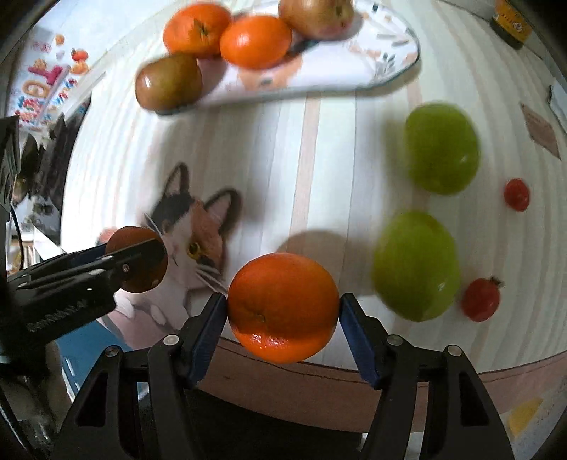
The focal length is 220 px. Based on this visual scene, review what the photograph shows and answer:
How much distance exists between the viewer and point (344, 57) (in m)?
0.131

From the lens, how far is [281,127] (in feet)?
0.513

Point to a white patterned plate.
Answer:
(386, 59)

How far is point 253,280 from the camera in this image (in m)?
0.101

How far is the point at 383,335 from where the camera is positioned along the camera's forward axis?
7.5 cm

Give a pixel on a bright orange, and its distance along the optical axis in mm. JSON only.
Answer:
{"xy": [282, 307], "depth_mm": 93}

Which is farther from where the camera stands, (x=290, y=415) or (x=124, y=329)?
(x=124, y=329)

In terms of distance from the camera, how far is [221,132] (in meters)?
0.172

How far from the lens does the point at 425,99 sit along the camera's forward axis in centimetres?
12.1

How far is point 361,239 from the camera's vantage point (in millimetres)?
140

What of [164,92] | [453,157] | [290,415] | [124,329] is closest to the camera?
[453,157]

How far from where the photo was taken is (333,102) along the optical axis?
0.144 metres

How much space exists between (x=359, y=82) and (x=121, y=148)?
0.979 feet

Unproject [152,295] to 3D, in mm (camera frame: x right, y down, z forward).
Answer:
(-136, 57, 197)

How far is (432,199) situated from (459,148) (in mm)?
53

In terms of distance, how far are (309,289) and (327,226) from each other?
0.062 metres

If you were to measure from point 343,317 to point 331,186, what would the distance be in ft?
0.289

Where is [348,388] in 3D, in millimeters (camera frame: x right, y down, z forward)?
(53, 118, 140)

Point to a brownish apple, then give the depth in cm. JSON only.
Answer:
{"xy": [169, 81], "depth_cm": 12.6}

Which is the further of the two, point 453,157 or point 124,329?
point 124,329
